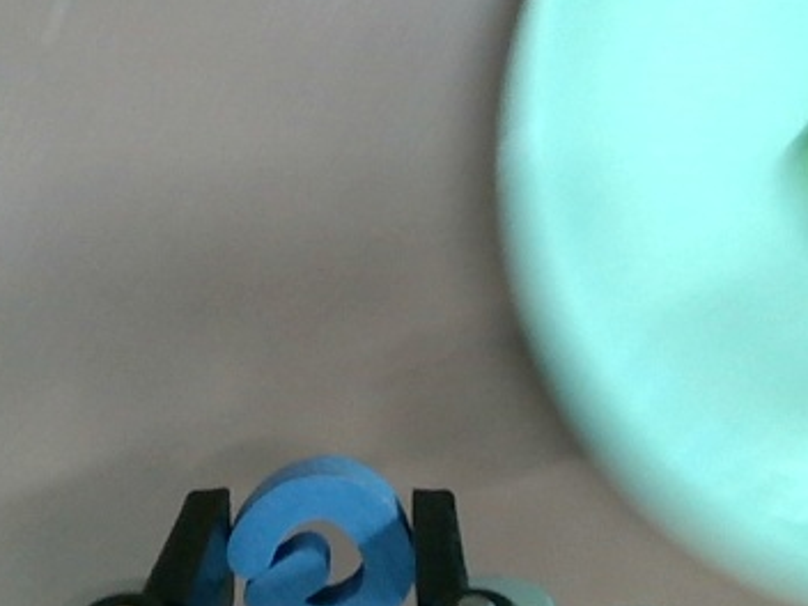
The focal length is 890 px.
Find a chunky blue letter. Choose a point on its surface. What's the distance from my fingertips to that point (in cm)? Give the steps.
Where the fingertips would meet: pixel (318, 538), depth ≈ 16.4 cm
Chunky blue letter: pixel (320, 554), depth ≈ 14.9 cm
Forward = object depth - fingertip depth = 14.9 - 16.4 = -1.5 cm
Right of the fingertips ≈ 0.1 cm
Down from the fingertips ≈ -0.2 cm
Total distance = √(forward² + right² + down²) = √((-1.5)² + 0.1² + (-0.2)²) = 1.5 cm
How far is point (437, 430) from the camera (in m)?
0.20
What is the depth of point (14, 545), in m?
0.21
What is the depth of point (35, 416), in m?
0.20
